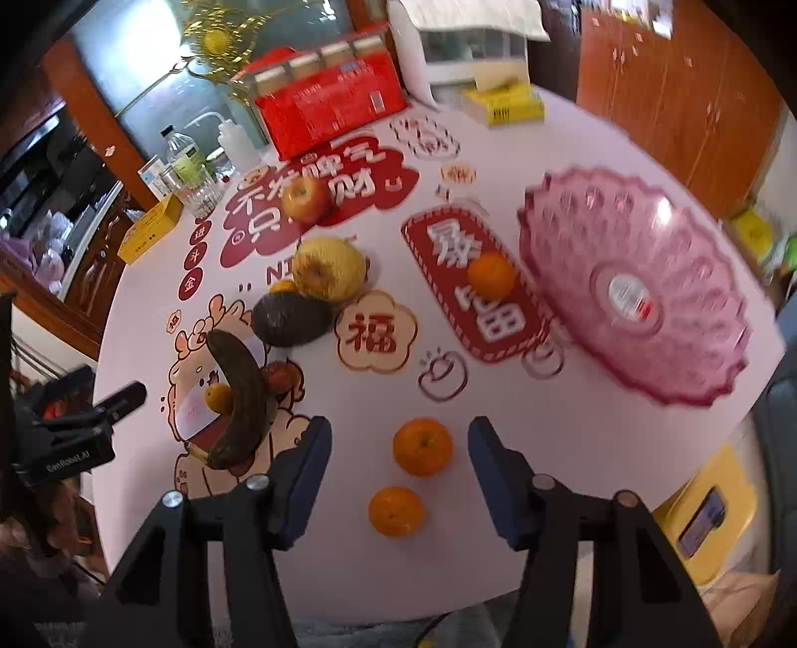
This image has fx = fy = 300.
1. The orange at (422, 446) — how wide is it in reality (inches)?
1.7 inches
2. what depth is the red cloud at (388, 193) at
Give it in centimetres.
I'd estimate 38.0 centimetres.
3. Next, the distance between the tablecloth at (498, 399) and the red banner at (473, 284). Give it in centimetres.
Looks like 10.5 centimetres.
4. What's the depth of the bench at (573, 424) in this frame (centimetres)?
About 21.9 centimetres.
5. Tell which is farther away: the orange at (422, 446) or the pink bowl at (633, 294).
Probably the pink bowl.
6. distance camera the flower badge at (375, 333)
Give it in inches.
The camera is 11.4 inches from the flower badge at (375, 333).
